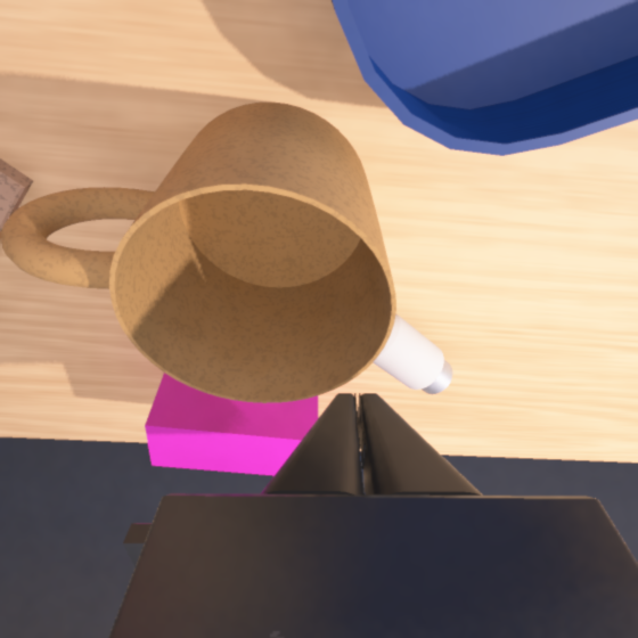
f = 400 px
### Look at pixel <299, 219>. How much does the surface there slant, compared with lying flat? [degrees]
about 0°

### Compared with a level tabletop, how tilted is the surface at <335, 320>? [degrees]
about 90°

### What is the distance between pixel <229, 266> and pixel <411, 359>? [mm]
about 86 mm

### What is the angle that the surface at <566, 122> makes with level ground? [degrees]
about 90°

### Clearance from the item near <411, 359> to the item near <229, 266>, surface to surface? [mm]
about 27 mm

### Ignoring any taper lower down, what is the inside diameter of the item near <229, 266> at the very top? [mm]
about 68 mm

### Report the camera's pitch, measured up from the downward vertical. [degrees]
about 42°

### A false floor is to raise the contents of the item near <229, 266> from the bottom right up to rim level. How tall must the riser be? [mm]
about 57 mm

